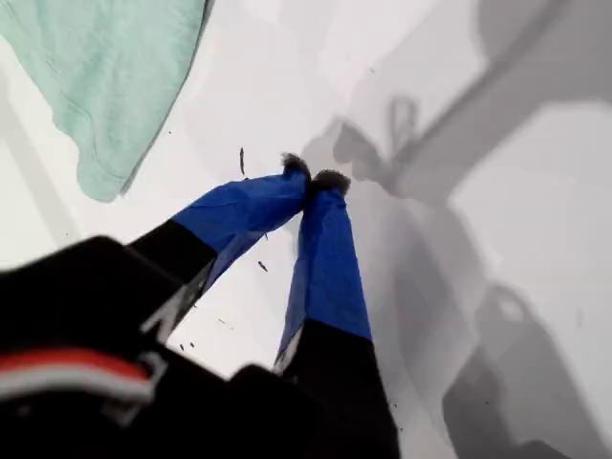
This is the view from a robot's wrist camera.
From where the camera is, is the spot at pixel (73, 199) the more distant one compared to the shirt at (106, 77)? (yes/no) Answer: yes
